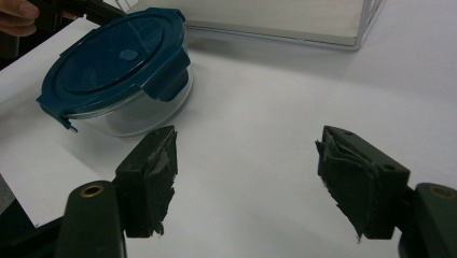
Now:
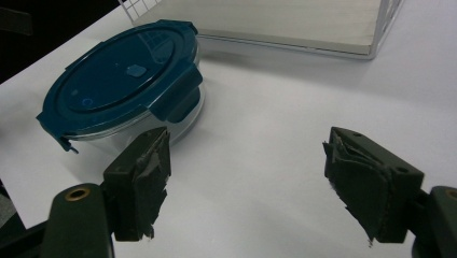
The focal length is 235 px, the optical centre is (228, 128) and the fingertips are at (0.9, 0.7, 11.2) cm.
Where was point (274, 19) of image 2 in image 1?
[263, 11]
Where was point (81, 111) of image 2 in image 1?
[78, 92]
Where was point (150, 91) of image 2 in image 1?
[142, 72]
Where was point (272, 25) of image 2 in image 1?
[261, 17]
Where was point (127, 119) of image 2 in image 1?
[122, 98]
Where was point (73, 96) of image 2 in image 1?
[70, 78]
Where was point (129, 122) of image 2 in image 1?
[124, 100]
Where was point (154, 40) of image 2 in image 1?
[144, 26]
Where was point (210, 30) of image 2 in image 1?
[200, 22]
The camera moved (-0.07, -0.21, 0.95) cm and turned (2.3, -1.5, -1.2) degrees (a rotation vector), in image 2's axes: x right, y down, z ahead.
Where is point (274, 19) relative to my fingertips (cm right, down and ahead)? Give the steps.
Match in image 1: (263, 11)
Lens distortion: small
Corrected for the turn = (263, 11) rotated by (-2.3, 1.5, 1.2) degrees = (271, 23)
Disparity in y = 23 - 19 = 4 px, too small to triangulate
Estimated depth: about 28.9 cm
Right of the camera = (x - centre x) * depth / focal length = (274 - 228) * 28.9 / 235 = 5.7 cm
Down from the camera = (y - centre y) * depth / focal length = (19 - 128) * 28.9 / 235 = -13.4 cm
From the fingertips = (right, down, depth) - fingertips = (5.7, -13.4, 28.9) - (0.9, 0.7, 11.2) = (4.8, -14.1, 17.7) cm
Is that point where the fingertips would close? no
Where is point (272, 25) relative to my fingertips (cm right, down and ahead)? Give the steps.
Match in image 1: (261, 17)
Lens distortion: small
Corrected for the turn = (261, 17) rotated by (-2.3, 1.5, 1.2) degrees = (269, 29)
Disparity in y = 29 - 25 = 4 px, too small to triangulate
Estimated depth: about 28.2 cm
Right of the camera = (x - centre x) * depth / focal length = (272 - 228) * 28.2 / 235 = 5.3 cm
Down from the camera = (y - centre y) * depth / focal length = (25 - 128) * 28.2 / 235 = -12.4 cm
From the fingertips = (right, down, depth) - fingertips = (5.3, -12.4, 28.2) - (0.9, 0.7, 11.2) = (4.4, -13.1, 17.0) cm
Is that point where the fingertips would close? no
